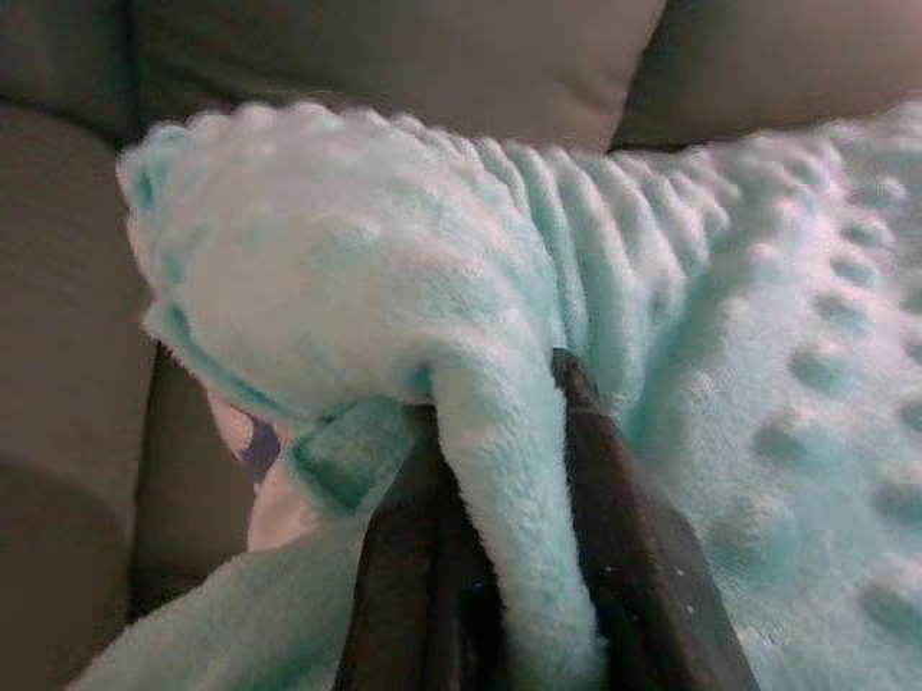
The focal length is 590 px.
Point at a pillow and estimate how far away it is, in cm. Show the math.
Pixel: (526, 71)
Endpoints: (140, 74), (631, 74)
Apparent size = 631 - 140 = 491 px
Actual size ~ 49.9 cm
Depth = focal length * actual size / apparent size = 590 * 49.9 / 491 = 60.0 cm
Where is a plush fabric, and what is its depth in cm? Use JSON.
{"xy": [356, 267], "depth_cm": 8.0}
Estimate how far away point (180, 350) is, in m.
0.110
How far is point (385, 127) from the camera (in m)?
0.135
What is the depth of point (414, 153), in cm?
11.4
